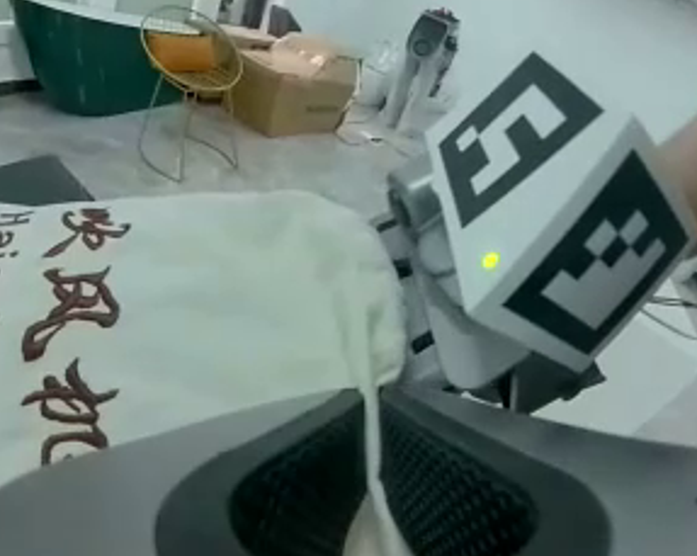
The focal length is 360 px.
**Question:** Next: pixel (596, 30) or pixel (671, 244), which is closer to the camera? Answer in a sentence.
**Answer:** Of pixel (596, 30) and pixel (671, 244), the one in front from the camera's view is pixel (671, 244).

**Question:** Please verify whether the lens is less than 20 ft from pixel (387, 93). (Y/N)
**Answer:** Y

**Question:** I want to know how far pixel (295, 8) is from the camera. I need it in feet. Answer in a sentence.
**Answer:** Pixel (295, 8) sits 10 ft from the camera.

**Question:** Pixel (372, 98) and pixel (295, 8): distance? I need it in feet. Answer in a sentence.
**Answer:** In the real scene, pixel (372, 98) and pixel (295, 8) are separated by 4 ft, point to point.

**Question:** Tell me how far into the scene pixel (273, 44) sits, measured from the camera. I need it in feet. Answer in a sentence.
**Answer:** Relative to the camera, pixel (273, 44) sits at a depth of 8 ft.

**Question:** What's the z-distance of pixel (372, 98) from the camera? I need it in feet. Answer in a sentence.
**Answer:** Relative to the camera, pixel (372, 98) sits at a depth of 12 ft.

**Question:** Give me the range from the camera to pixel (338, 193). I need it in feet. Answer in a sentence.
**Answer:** In this image, the depth of pixel (338, 193) is roughly 7 ft.

